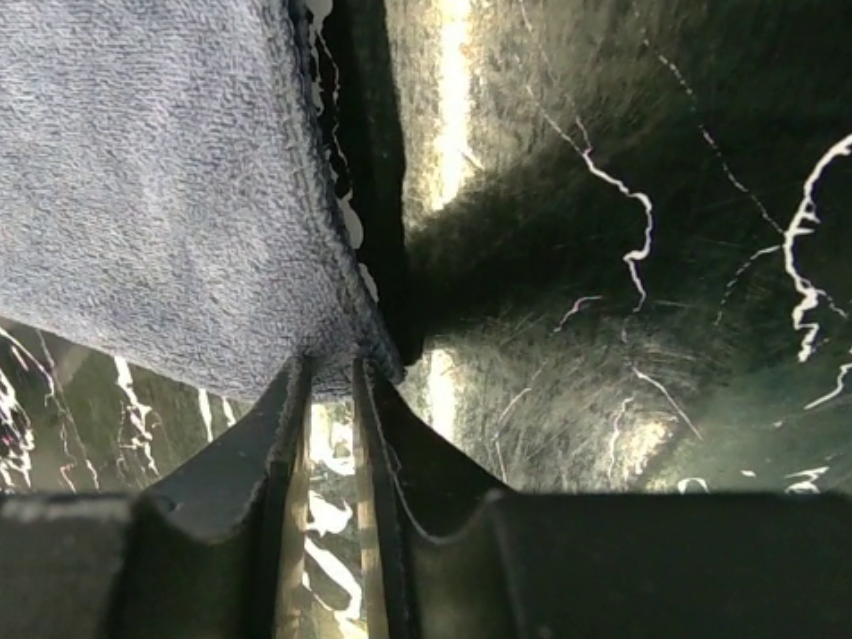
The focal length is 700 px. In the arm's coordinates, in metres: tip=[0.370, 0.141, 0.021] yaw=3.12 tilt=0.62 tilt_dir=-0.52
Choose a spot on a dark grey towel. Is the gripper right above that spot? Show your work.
Dark grey towel: pixel (34, 99)
Where the gripper would land: (340, 361)
Gap right in the picture ≈ -0.076 m
Gap up in the picture ≈ 0.046 m
Picture right, in the arm's axes = (cos(yaw), sin(yaw)) = (cos(3.12), sin(3.12)) = (-1.000, 0.022)
Picture up, in the arm's axes = (-sin(yaw), cos(yaw)) = (-0.022, -1.000)
Move = gap right · picture right + gap up · picture up = -0.076 · (-1.000, 0.022) + 0.046 · (-0.022, -1.000) = (0.075, -0.048) m
Target = tip + move = (0.370, 0.141) + (0.075, -0.048) = (0.445, 0.093) m
Distance to move = √(0.075² + (-0.048)²) = 0.089 m
Lined up (within 0.02 m)? 0.089 ≥ 0.02, so no
